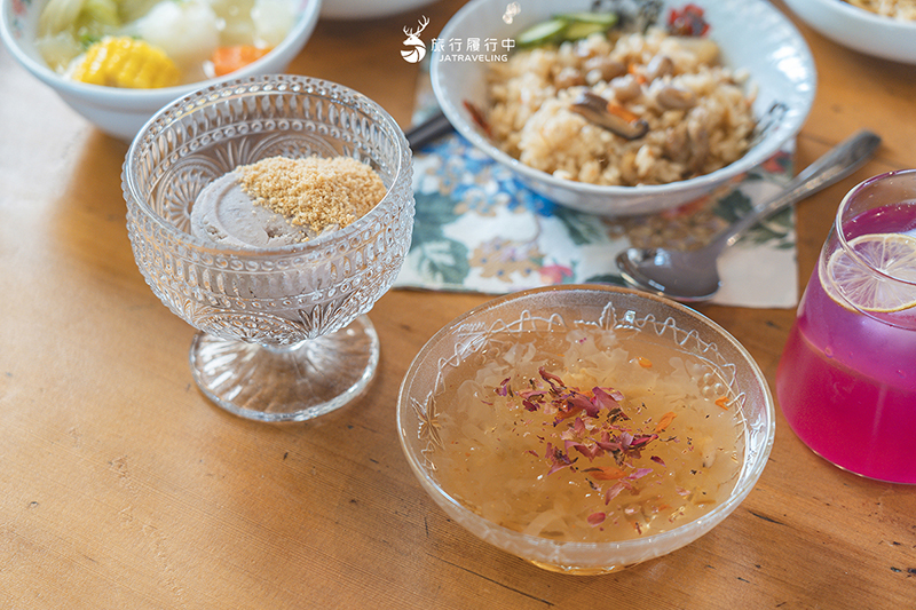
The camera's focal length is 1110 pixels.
How much does the corn cob piece measure along its longest side, in centimeters? Answer in a sentence. The longest side of the corn cob piece is approximately 4.3 cm.
When you look at this picture and think about how far things are from the camera, which would you say is nearer, the glass bowl near (559, 321) or the floral placemat? Answer in a sentence. Checking the glass bowl near (559, 321) against the floral placemat, the one with less depth is the glass bowl.
Edge to edge, how wide is the glass bowl near (559, 321), in centimeters? Answer in a sentence. To fit around the glass bowl near (559, 321), the fingers should spread 13.0 cm.
Tell me the distance between the camera and the stainless steel spoon. Report lengths in centimeters. Answer in a sentence. Relative to the camera, the stainless steel spoon sits at a depth of 45.3 cm.
